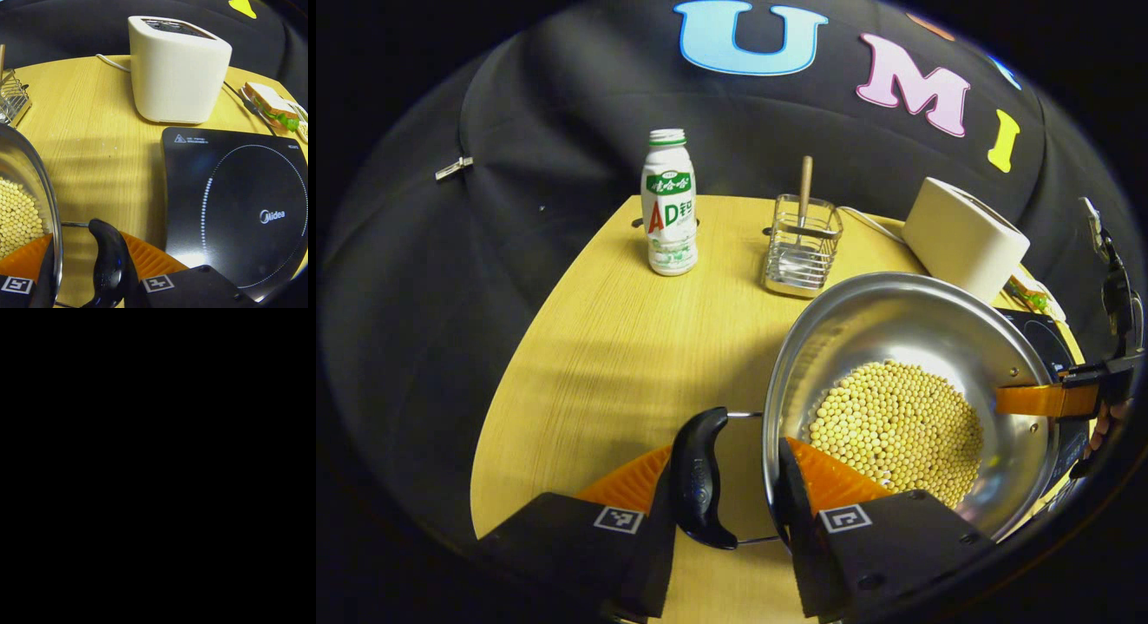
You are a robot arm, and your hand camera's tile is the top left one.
| viewer distance to the point at [106, 236] | 0.104 m |
| lens-to-cream toaster near [178, 68] distance | 0.197 m |
| the point at [37, 240] → the cream toaster near [178, 68] length | 0.245 m |
| the point at [194, 221] distance from lens | 0.165 m |
| 3D distance between the point at [110, 207] and the point at [194, 221] | 0.104 m |
| lens-to-point at [86, 285] distance | 0.141 m |
| distance the point at [106, 236] to the point at [220, 184] | 0.139 m |
| the point at [220, 184] to the point at [37, 240] depth separation | 0.095 m |
